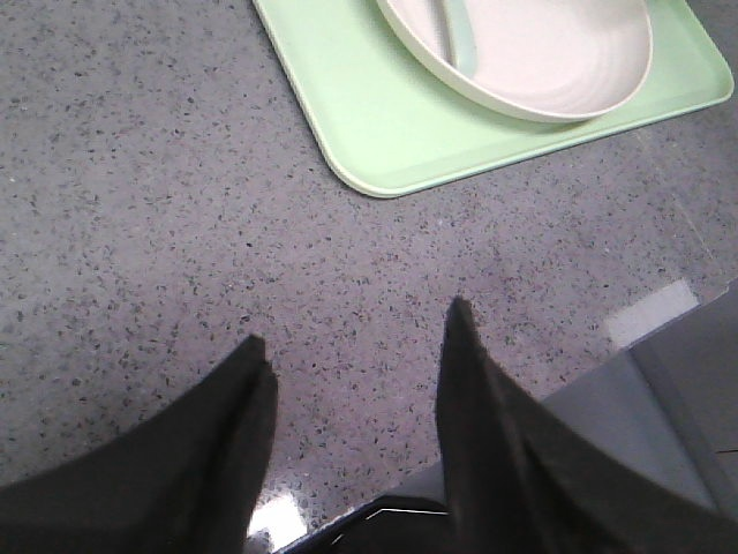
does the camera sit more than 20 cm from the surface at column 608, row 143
yes
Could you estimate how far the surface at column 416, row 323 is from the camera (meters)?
The surface at column 416, row 323 lies at roughly 0.294 m from the camera.
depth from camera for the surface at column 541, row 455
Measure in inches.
Looking through the camera, the surface at column 541, row 455 is about 3.0 in away.
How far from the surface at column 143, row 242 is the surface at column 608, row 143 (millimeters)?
Taking depth into account, the surface at column 608, row 143 and the surface at column 143, row 242 are 313 mm apart.
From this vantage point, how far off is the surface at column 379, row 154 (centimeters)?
Measured from the camera, the surface at column 379, row 154 is 32.6 cm away.
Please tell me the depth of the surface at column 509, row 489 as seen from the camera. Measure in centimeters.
In this image, the depth of the surface at column 509, row 489 is roughly 8.2 cm.
